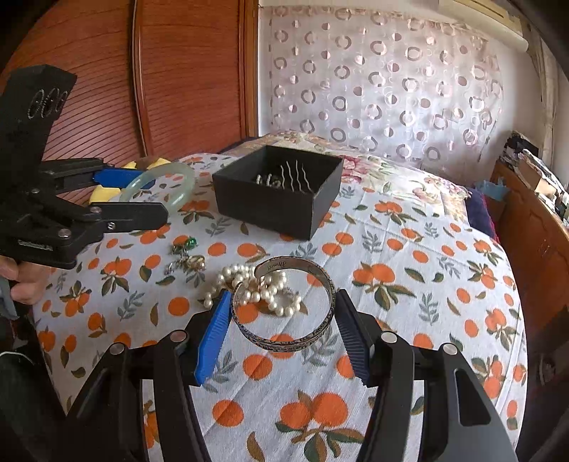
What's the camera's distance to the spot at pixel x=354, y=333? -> roughly 0.08 m
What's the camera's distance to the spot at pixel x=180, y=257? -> roughly 0.22 m
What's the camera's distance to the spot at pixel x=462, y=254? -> roughly 0.22 m
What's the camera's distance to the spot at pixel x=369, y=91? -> roughly 1.52 m
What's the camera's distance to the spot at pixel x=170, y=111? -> roughly 0.79 m
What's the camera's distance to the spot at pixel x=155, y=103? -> roughly 0.69 m
